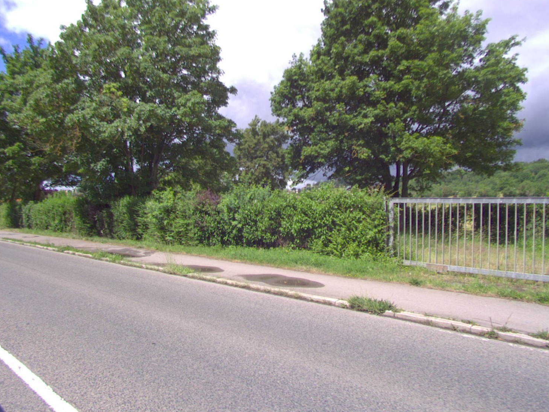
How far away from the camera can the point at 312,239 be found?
11.1 metres

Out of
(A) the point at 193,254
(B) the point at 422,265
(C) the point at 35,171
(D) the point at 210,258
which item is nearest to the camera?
(B) the point at 422,265

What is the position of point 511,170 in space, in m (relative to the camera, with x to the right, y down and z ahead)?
(10.53, -1.55, 16.82)

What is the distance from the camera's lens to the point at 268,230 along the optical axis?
12.2 meters

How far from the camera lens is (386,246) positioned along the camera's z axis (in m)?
9.74

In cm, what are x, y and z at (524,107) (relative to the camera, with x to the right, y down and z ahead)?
(1266, -482, 1909)

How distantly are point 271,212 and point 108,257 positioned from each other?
527 centimetres

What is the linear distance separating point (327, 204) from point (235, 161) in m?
10.1

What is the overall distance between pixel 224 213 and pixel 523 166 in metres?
13.1

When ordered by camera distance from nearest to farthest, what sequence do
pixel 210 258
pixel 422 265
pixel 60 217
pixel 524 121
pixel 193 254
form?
pixel 422 265 < pixel 210 258 < pixel 193 254 < pixel 524 121 < pixel 60 217

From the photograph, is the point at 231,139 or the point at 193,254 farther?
the point at 231,139

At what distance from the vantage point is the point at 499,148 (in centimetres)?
1904

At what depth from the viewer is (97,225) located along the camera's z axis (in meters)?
19.8

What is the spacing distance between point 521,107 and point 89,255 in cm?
2098

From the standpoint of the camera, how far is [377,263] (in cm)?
935

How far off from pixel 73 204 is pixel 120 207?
6.71 meters

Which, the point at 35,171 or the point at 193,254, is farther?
the point at 35,171

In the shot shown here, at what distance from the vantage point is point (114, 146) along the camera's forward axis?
19631 millimetres

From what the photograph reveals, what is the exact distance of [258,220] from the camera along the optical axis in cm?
1241

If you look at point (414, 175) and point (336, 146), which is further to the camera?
point (414, 175)

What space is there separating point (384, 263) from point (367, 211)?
1.43 metres

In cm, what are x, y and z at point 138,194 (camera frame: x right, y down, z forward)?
(-728, -59, 1977)

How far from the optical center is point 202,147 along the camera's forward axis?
64.2 ft
